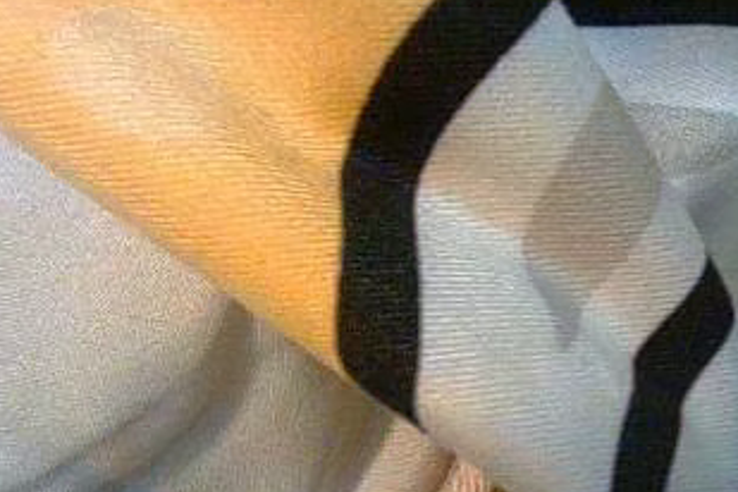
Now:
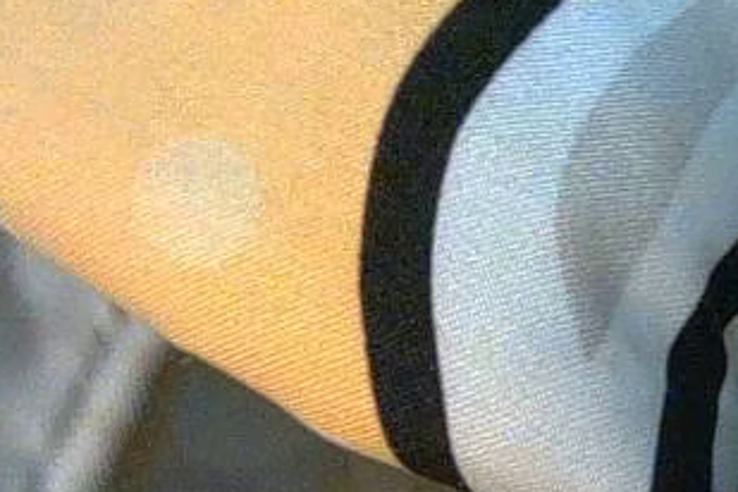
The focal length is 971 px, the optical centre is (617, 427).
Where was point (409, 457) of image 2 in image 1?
on the gripper
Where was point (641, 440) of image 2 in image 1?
moved
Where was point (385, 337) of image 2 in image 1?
on the gripper
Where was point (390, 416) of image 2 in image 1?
on the gripper
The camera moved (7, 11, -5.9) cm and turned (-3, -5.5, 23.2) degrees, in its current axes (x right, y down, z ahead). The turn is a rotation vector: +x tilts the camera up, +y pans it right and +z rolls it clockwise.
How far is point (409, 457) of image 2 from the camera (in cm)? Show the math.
Match in image 1: it moves with the camera, so can't triangulate
Depth: about 7.7 cm
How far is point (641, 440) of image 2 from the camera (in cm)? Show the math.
Match in image 1: it moved, so can't triangulate
Depth: about 7.5 cm
